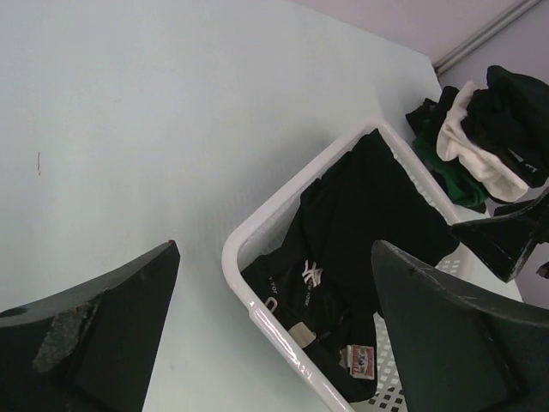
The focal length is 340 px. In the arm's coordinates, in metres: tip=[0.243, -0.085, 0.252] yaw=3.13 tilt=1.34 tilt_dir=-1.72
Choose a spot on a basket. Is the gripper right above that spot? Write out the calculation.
Basket: pixel (279, 208)
Going straight down, the gripper lands at: (160, 312)
Offset right in the picture ≈ 0.083 m
Offset up in the picture ≈ 0.095 m
Picture right, in the arm's axes = (cos(yaw), sin(yaw)) = (cos(3.13), sin(3.13)) = (-1.000, 0.012)
Picture up, in the arm's axes = (-sin(yaw), cos(yaw)) = (-0.012, -1.000)
Move = offset right · picture right + offset up · picture up = 0.083 · (-1.000, 0.012) + 0.095 · (-0.012, -1.000) = (-0.084, -0.094) m
Target = tip + move = (0.243, -0.085) + (-0.084, -0.094) = (0.159, -0.179) m
Distance to move = √((-0.084)² + (-0.094)²) = 0.126 m
Lined up (within 0.02 m)? 0.126 ≥ 0.02, so no
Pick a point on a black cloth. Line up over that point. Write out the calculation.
Black cloth: pixel (364, 201)
Going straight down, the gripper lands at: (160, 312)
Offset right in the picture ≈ 0.248 m
Offset up in the picture ≈ 0.159 m
Picture right, in the arm's axes = (cos(yaw), sin(yaw)) = (cos(3.13), sin(3.13)) = (-1.000, 0.012)
Picture up, in the arm's axes = (-sin(yaw), cos(yaw)) = (-0.012, -1.000)
Move = offset right · picture right + offset up · picture up = 0.248 · (-1.000, 0.012) + 0.159 · (-0.012, -1.000) = (-0.250, -0.156) m
Target = tip + move = (0.243, -0.085) + (-0.250, -0.156) = (-0.007, -0.241) m
Distance to move = √((-0.250)² + (-0.156)²) = 0.295 m
Lined up to begin with (within 0.02 m)? 0.295 ≥ 0.02, so no
